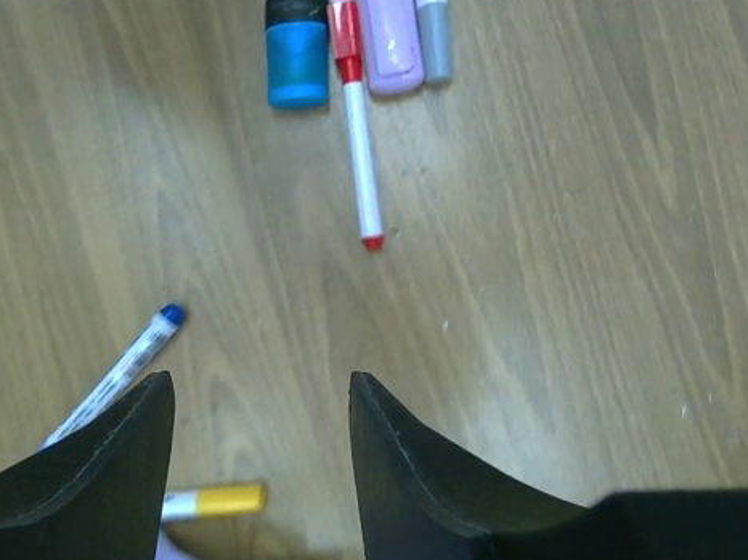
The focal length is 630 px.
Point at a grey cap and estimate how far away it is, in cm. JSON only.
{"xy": [432, 16], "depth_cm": 25.9}
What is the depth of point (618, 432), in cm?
26.4
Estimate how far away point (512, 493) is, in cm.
7.7
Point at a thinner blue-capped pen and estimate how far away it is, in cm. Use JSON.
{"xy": [164, 324], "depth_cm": 28.6}
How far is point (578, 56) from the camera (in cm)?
26.2
